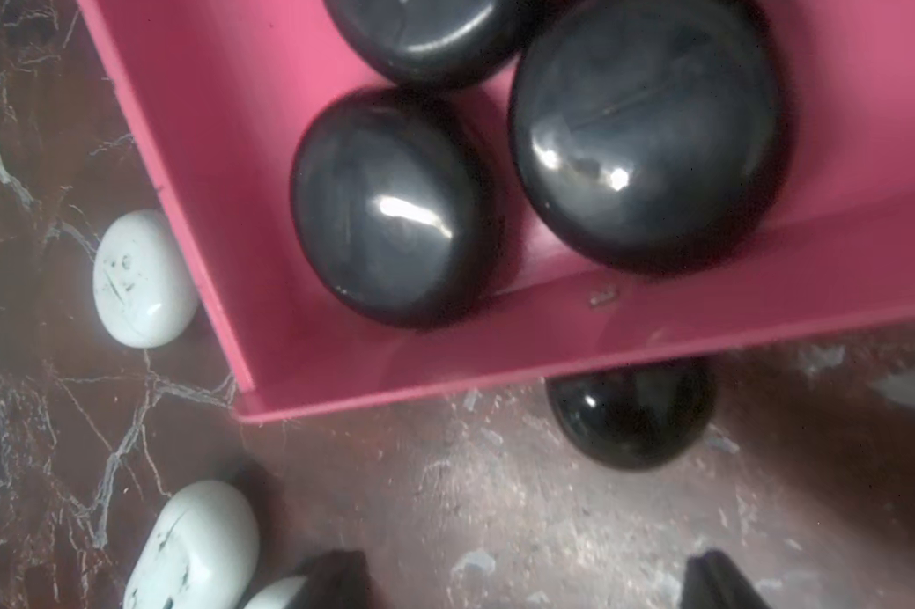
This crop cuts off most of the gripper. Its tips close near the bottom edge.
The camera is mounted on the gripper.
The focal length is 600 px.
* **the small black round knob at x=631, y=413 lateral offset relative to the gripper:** 18 mm right.
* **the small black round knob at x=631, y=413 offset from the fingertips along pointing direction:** 15 mm.
